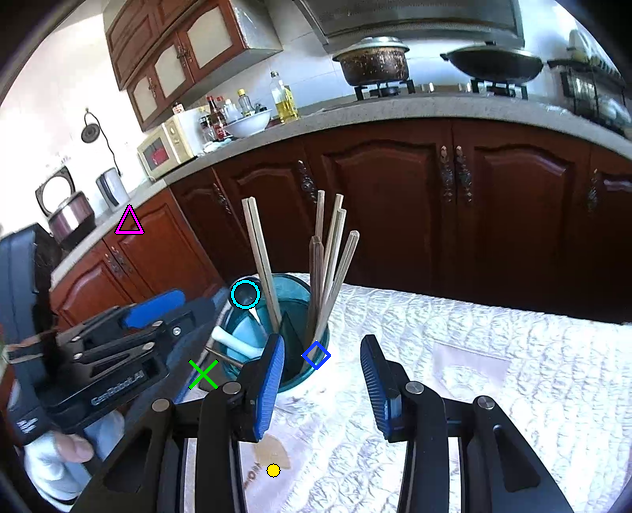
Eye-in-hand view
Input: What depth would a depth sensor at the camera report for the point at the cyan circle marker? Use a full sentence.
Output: The depth of the point at the cyan circle marker is 264 mm.
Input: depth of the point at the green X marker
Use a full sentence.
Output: The distance from the camera to the point at the green X marker is 359 mm.
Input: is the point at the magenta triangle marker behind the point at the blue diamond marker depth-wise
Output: yes
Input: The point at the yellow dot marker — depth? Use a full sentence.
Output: In camera coordinates, the point at the yellow dot marker has a depth of 224 mm.
